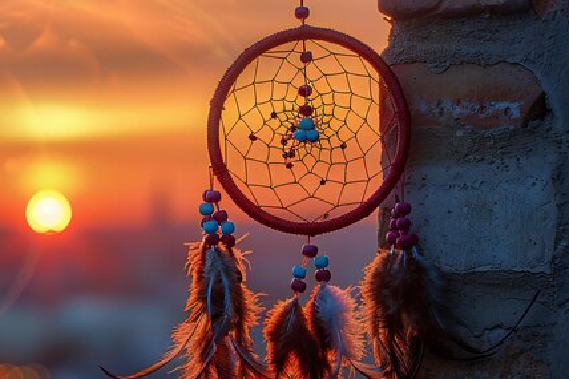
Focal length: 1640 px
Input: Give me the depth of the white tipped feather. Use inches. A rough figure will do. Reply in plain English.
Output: The distance between the lens and the white tipped feather is 43 inches.
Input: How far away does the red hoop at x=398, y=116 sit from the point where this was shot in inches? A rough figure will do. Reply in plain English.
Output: The camera is separated from the red hoop at x=398, y=116 by 42 inches.
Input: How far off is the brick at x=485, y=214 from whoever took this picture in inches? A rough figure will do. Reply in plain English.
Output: The camera's distance to the brick at x=485, y=214 comes out to 42 inches.
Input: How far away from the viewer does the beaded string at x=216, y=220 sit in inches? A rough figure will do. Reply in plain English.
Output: From the lens, the beaded string at x=216, y=220 is about 45 inches away.
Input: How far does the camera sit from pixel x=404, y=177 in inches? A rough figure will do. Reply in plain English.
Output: Judging by eye, pixel x=404, y=177 is 43 inches from the camera.
